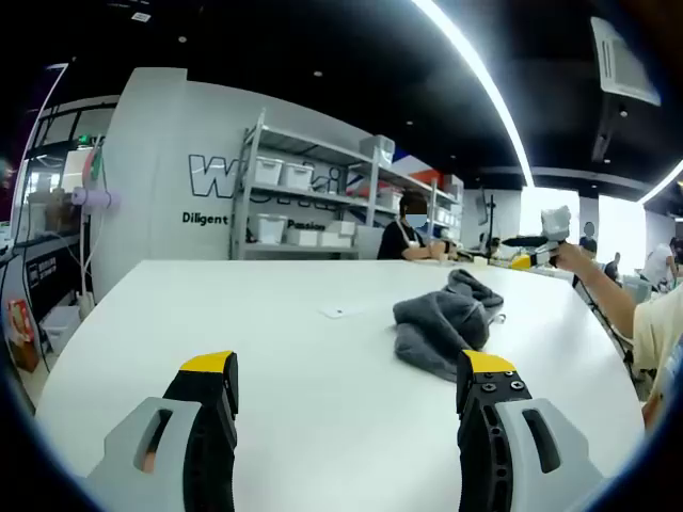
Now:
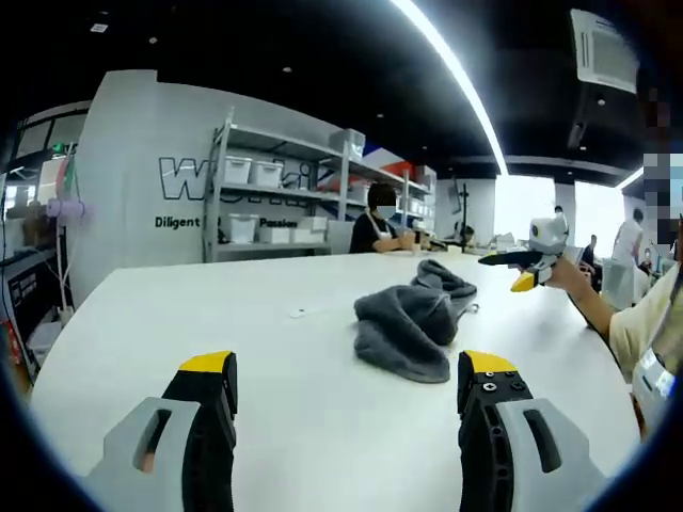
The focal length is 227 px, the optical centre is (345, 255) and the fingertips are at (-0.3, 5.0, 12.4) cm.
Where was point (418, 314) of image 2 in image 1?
[455, 319]
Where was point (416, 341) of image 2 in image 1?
[454, 345]
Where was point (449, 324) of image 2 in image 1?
[482, 331]
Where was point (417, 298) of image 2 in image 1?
[454, 304]
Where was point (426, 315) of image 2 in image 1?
[462, 321]
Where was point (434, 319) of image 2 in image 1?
[469, 325]
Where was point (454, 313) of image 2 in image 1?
[486, 320]
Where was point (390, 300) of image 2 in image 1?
[430, 305]
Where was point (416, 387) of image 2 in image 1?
[449, 387]
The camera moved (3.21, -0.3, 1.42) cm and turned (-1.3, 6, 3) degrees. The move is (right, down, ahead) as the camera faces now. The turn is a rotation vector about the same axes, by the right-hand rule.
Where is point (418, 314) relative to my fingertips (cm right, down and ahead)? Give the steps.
Same point in image 1: (455, 319)
Lens distortion: too large to triangulate
Depth ≈ 31.5 cm
Right of the camera ≈ 10.9 cm
Down from the camera ≈ 8.7 cm
From the fingertips = (right, down, depth) - fingertips = (10.9, 8.7, 31.5) - (-0.3, 5.0, 12.4) = (11.2, 3.7, 19.1) cm
Is that point where the fingertips would close? no
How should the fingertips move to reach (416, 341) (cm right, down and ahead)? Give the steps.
Same point in image 1: (454, 345)
Lens distortion: too large to triangulate
Depth ≈ 25.3 cm
Right of the camera ≈ 8.7 cm
Down from the camera ≈ 10.5 cm
From the fingertips = (right, down, depth) - fingertips = (8.7, 10.5, 25.3) - (-0.3, 5.0, 12.4) = (9.0, 5.5, 12.9) cm
Is that point where the fingertips would close? no
